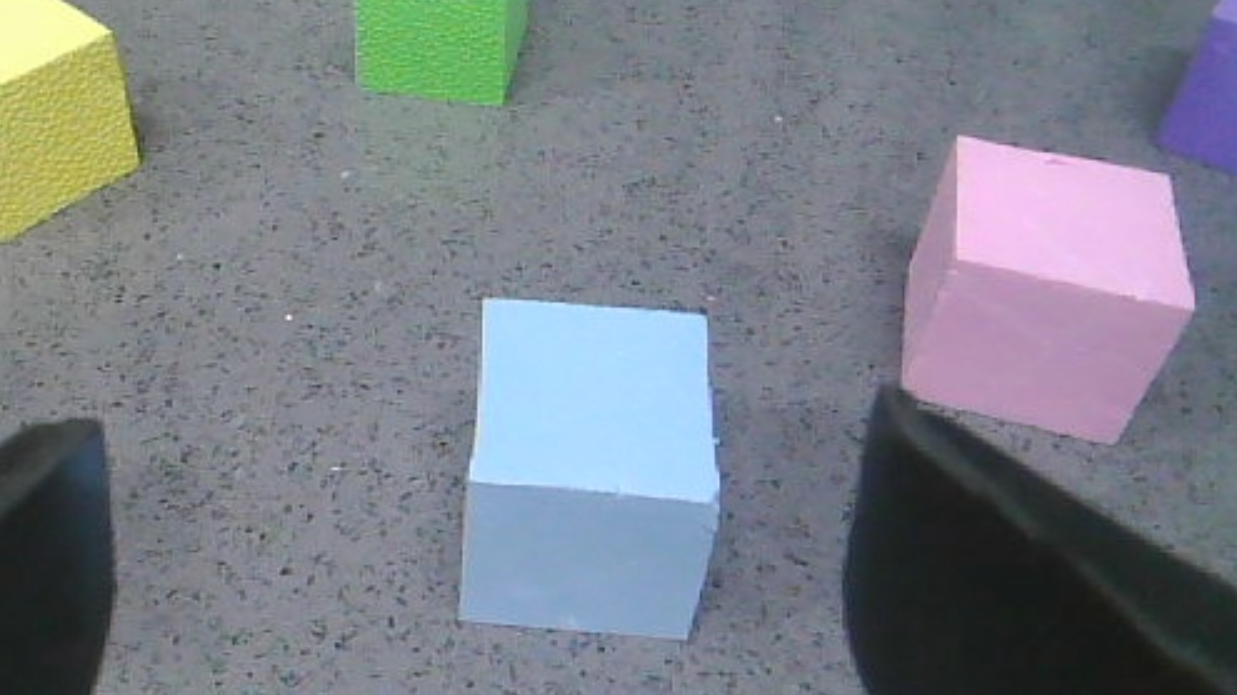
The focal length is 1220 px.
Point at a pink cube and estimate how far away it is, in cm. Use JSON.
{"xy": [1045, 291], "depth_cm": 34.2}
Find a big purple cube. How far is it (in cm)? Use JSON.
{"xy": [1218, 126], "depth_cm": 46.3}
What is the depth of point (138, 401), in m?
0.374
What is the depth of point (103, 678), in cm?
30.8
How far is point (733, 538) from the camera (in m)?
0.344
